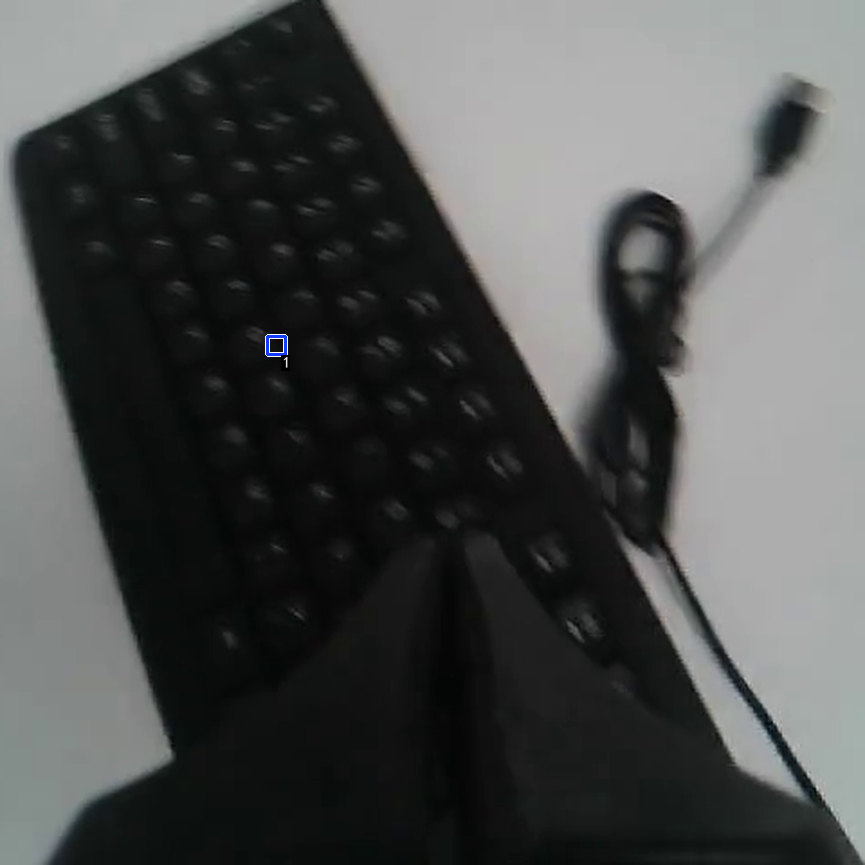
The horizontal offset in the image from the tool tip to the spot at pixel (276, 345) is 5.1 cm to the left.
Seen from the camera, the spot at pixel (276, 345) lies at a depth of 28.8 cm.
